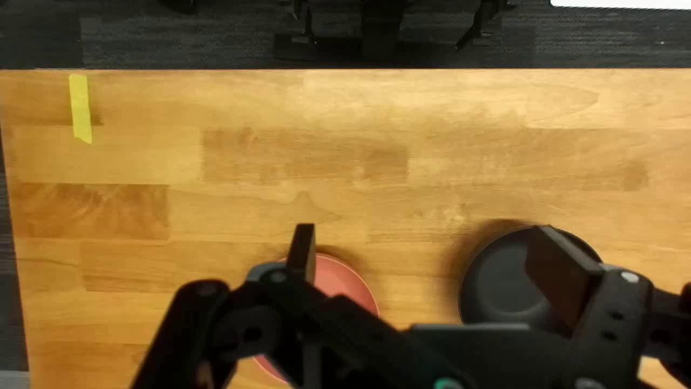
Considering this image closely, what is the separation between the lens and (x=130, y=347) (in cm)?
57.1

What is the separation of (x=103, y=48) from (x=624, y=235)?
1.413 meters

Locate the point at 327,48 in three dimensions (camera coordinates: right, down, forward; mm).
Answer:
(-57, -440, 1185)

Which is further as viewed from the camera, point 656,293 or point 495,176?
point 495,176

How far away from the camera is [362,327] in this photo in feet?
0.285

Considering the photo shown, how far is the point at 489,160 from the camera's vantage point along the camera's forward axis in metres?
0.504

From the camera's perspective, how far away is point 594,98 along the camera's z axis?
0.485 meters

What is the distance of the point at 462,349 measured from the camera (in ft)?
0.292

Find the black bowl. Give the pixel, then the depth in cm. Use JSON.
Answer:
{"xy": [502, 281], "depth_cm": 52.0}

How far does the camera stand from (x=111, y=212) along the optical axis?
543 mm

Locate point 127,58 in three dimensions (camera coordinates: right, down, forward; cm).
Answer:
(-67.7, -42.6, 122.4)

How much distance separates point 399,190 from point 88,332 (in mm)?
489

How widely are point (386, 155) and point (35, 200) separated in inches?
19.11

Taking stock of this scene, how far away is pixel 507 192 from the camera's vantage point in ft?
1.667

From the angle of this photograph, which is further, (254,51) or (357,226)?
(254,51)

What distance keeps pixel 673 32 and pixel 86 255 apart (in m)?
1.556

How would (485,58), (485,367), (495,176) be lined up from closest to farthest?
(485,367) → (495,176) → (485,58)

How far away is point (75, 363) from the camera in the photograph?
0.581 meters

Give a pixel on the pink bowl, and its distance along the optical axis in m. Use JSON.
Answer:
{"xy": [345, 281], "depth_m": 0.534}
